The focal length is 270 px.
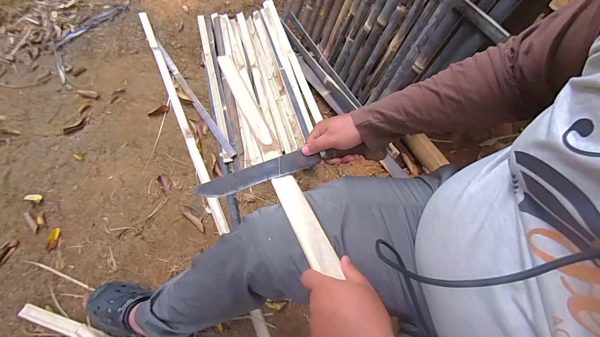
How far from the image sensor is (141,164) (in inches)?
38.24

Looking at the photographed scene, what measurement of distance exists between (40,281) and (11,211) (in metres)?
0.290

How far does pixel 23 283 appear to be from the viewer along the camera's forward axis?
809 mm

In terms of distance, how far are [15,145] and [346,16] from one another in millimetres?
1340

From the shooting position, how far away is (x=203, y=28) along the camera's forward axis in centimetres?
133.6

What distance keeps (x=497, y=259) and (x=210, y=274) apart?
445 millimetres

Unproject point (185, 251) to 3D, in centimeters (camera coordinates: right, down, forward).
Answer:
(-35.2, 25.5, 84.5)

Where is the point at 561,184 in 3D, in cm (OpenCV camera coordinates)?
(21.6, 1.3, 22.7)

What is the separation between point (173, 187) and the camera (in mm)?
934

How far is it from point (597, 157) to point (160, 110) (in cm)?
117.6

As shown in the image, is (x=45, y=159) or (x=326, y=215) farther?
(x=45, y=159)

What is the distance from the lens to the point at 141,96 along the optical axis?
112.0cm

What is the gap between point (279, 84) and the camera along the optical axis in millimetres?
1125

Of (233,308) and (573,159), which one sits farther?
(233,308)

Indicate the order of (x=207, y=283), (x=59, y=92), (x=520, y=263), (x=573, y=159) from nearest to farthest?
(x=573, y=159) < (x=520, y=263) < (x=207, y=283) < (x=59, y=92)

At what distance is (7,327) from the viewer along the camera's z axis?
761 mm

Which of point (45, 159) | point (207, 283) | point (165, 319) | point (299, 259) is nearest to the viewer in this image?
point (299, 259)

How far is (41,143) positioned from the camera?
1044 mm

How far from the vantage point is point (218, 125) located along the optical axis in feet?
3.417

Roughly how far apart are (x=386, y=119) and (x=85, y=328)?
2.971 ft

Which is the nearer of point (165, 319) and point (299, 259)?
point (299, 259)

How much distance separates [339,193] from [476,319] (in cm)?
24.4

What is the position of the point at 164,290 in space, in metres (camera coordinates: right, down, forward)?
(-0.325, 0.292, 0.658)
